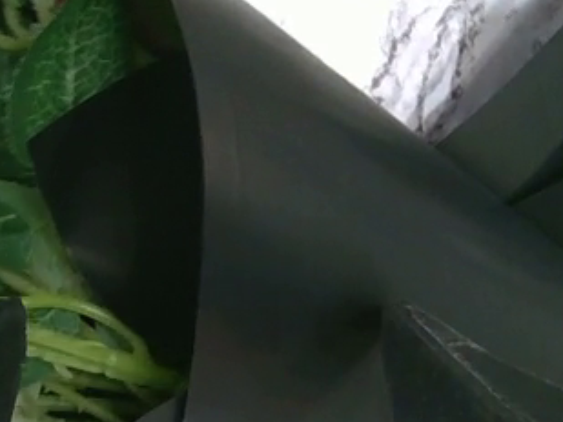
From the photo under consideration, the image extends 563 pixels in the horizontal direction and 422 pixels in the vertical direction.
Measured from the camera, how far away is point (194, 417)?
0.154 m

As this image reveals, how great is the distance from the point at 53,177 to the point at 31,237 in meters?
0.013

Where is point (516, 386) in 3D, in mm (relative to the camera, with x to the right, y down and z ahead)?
(32, 24, 100)

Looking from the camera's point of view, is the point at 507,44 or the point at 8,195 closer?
the point at 8,195

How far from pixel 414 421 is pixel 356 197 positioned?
5.1cm

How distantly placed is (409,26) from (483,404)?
0.494 ft

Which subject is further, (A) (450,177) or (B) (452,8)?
(B) (452,8)

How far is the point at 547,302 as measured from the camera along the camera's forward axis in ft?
0.630

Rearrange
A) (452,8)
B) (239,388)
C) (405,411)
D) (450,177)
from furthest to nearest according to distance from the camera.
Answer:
(452,8) > (450,177) > (239,388) > (405,411)

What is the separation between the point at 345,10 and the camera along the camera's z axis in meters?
0.211

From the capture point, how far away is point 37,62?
137mm

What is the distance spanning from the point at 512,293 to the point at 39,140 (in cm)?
12.0

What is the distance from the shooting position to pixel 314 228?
0.148m

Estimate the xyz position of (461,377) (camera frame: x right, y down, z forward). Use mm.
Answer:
(25, 24, 102)

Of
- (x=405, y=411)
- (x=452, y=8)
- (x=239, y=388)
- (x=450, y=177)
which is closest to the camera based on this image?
(x=405, y=411)

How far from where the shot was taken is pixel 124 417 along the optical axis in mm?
158

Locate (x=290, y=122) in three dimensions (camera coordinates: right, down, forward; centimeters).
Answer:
(0.2, -1.8, 14.8)

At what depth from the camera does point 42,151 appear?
142 millimetres

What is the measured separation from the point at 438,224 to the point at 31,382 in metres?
0.098

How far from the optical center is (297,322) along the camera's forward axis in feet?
0.498

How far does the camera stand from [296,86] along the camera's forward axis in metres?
0.152

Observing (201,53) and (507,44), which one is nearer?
(201,53)

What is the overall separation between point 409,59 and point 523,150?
0.143 feet
